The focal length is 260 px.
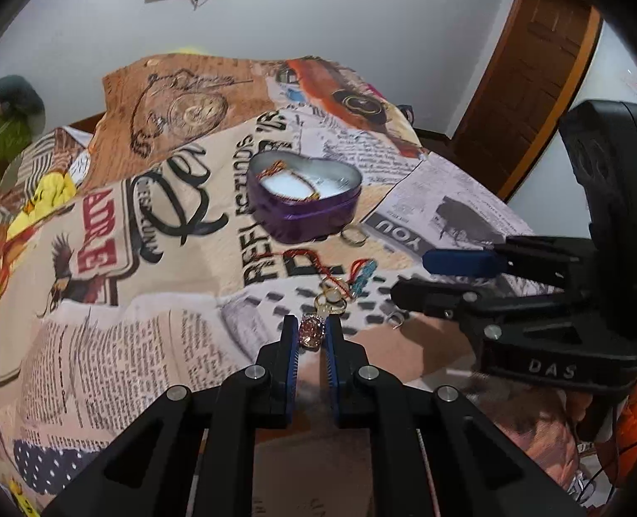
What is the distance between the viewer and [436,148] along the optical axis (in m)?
1.828

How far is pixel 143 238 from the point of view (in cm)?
18.6

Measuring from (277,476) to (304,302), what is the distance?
3.97 inches

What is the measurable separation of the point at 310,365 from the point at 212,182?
0.664ft

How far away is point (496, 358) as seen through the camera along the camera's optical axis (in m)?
0.069

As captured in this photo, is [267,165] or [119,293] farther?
[267,165]

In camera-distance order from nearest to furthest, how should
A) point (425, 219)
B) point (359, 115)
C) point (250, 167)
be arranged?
1. point (250, 167)
2. point (425, 219)
3. point (359, 115)

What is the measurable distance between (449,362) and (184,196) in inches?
10.53

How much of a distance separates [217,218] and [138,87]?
18.19 inches

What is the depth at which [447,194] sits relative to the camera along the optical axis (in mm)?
289

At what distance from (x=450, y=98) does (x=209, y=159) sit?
218.2 cm

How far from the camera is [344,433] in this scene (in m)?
0.095

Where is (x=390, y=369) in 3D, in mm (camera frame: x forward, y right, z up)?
(124, 39, -59)

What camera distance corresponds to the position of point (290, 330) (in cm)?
10.6

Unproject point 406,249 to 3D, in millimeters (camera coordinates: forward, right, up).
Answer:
(209, 74, 7)

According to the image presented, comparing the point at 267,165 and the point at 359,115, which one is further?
the point at 359,115

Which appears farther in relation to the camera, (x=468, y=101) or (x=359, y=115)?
(x=468, y=101)

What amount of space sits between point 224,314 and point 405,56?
6.091ft

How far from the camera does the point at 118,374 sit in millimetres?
100

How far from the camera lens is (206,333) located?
0.128 metres

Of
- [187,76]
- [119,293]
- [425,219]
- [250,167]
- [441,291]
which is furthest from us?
[187,76]

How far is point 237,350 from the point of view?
12.4 cm

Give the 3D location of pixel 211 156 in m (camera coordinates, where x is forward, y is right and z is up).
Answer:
(0.274, -0.128, 0.123)
